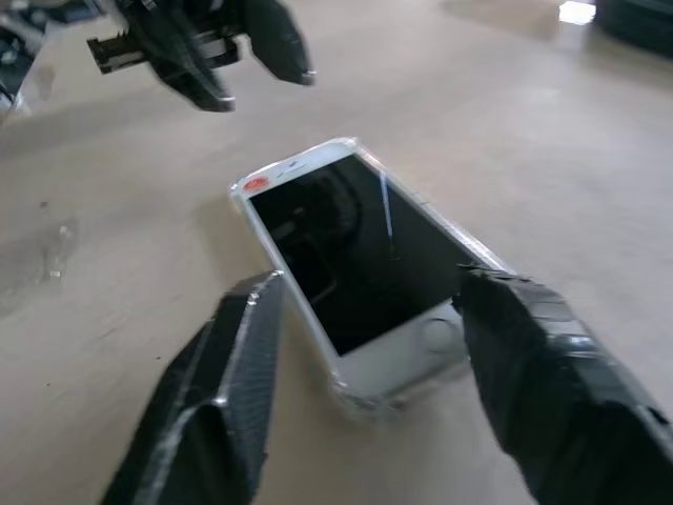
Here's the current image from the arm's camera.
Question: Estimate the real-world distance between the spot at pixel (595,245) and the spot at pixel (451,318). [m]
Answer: roughly 0.058 m

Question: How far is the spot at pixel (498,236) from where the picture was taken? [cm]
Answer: roughly 14.1 cm

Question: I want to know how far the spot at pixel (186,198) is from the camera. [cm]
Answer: roughly 20.3 cm

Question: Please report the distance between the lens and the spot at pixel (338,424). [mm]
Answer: roughly 102 mm

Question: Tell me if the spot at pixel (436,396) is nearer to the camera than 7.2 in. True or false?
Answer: true

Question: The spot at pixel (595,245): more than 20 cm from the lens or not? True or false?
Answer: false

